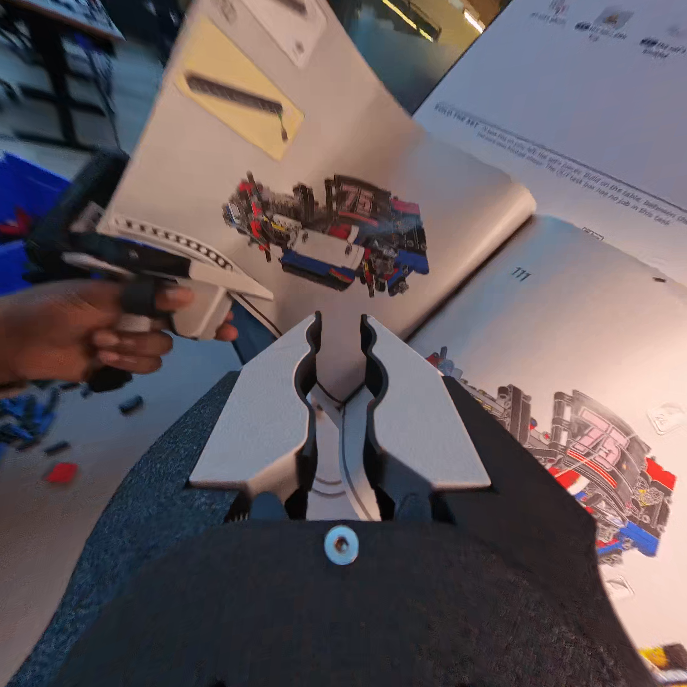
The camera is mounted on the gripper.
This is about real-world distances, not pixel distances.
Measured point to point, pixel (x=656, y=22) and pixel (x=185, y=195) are 33.2 centimetres apart.
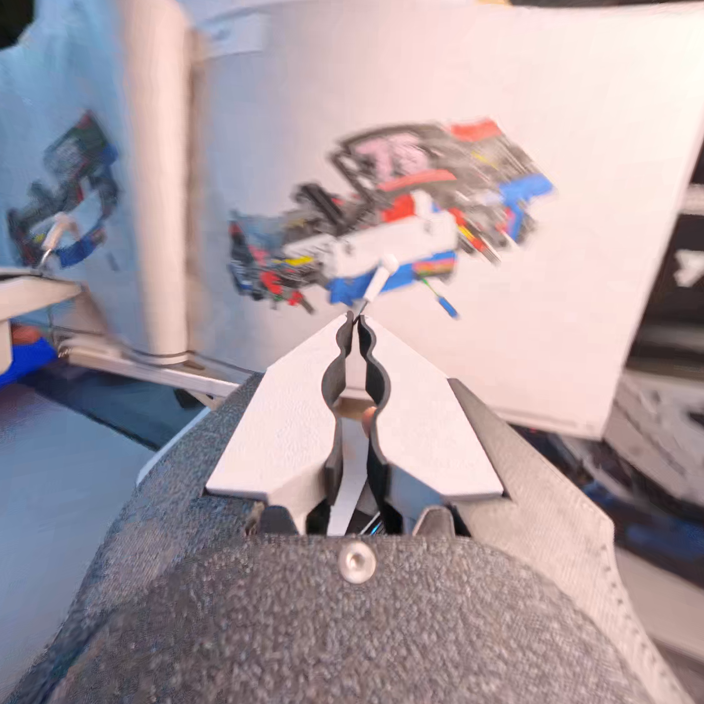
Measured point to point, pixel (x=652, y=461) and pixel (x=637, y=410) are 4.1 centimetres apart.
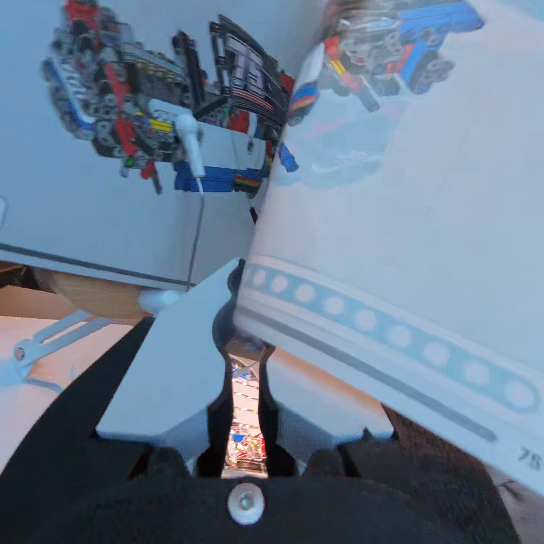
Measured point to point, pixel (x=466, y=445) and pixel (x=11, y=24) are 15.7 centimetres apart.
